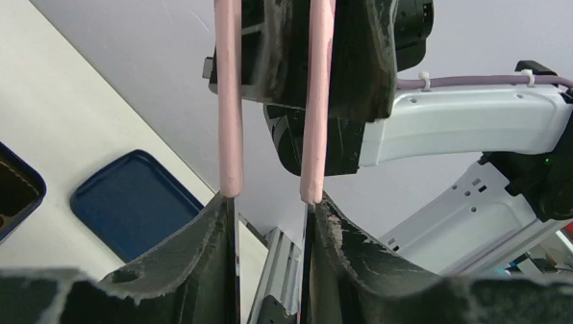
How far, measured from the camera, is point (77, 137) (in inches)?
19.93

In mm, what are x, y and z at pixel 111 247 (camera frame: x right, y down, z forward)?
(-182, 88, 429)

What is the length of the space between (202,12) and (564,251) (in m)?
0.872

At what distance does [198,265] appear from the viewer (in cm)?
8.0

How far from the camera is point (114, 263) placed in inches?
16.58

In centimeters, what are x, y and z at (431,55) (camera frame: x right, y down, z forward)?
(23.3, -17.3, 66.7)

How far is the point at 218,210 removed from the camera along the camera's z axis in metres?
0.116

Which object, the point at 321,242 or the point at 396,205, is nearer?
the point at 321,242

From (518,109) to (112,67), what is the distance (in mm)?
653

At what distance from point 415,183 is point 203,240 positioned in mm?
702

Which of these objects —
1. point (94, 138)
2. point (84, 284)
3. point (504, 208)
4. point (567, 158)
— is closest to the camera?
point (84, 284)

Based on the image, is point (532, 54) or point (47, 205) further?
point (532, 54)

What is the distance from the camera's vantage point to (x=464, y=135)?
34.2 centimetres

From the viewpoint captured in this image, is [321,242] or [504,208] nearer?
[321,242]

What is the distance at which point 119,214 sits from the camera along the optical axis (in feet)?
1.540

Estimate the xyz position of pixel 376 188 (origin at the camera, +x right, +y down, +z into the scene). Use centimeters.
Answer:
(16.2, 4.8, 76.0)

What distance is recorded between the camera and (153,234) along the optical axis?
1.626 ft

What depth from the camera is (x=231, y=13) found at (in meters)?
0.100

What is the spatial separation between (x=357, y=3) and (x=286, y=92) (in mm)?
43

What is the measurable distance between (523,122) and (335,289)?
13.17 inches

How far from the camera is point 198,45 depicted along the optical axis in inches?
27.96

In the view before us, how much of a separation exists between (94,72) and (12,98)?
7.66 inches

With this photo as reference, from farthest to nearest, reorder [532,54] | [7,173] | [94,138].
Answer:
[532,54] → [94,138] → [7,173]
